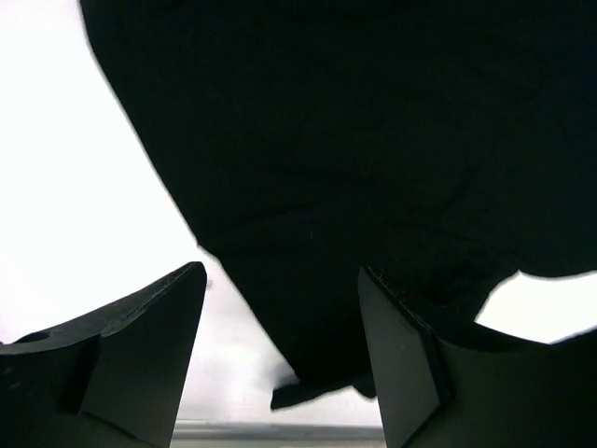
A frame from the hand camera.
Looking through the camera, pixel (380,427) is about 32.6 centimetres away.
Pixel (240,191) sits 22.8 centimetres from the camera.
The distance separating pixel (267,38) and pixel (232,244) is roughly 12.4 centimetres.
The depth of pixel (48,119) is 20.5 centimetres.
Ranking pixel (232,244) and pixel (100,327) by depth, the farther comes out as pixel (232,244).
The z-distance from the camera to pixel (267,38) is 19.2 centimetres.
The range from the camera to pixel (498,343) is 6.7 centimetres.
